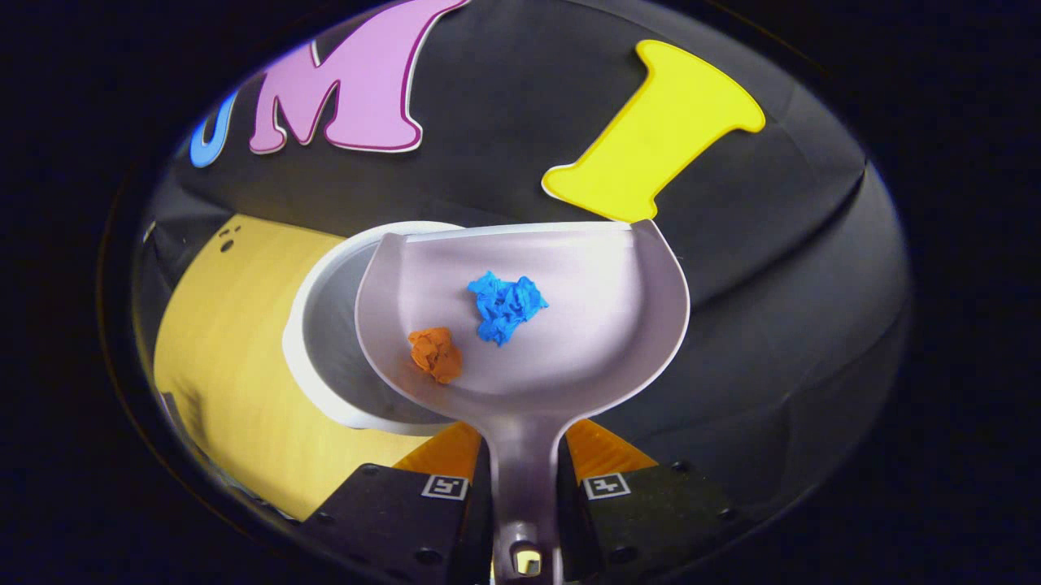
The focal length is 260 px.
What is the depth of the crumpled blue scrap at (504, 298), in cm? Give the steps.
Physical size ≈ 4.1 cm
Edge pixels: (481, 318), (528, 278)
Size in pixels = √((528 - 481)² + (318 - 278)²) = 62 px
Distance from the camera = focal length · physical size / size in pixels = 260 · 4.1 / 62 = 17.2 cm
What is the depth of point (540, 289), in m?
0.169
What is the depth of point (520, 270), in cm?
17.5
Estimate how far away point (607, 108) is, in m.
0.206
